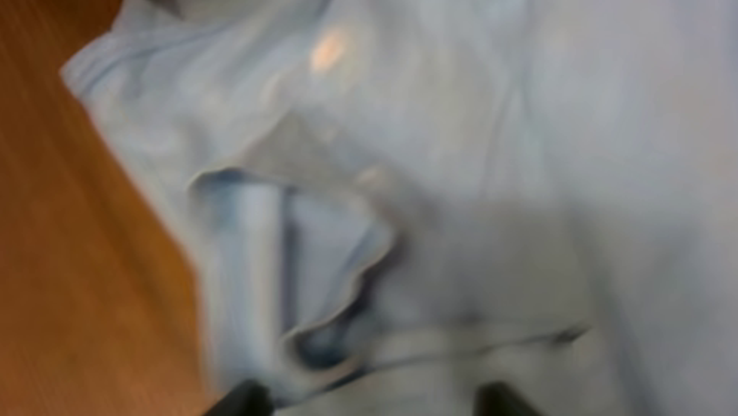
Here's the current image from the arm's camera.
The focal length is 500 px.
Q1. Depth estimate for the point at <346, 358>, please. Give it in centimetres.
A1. Around 15.5 cm

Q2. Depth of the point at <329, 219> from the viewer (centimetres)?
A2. Around 16.8 cm

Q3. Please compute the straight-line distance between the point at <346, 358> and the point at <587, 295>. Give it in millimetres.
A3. Around 76 mm

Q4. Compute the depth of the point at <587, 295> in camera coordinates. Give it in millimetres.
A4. Around 145 mm

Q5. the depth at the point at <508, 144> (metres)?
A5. Around 0.163 m

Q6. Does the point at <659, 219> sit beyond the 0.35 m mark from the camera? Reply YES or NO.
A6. NO

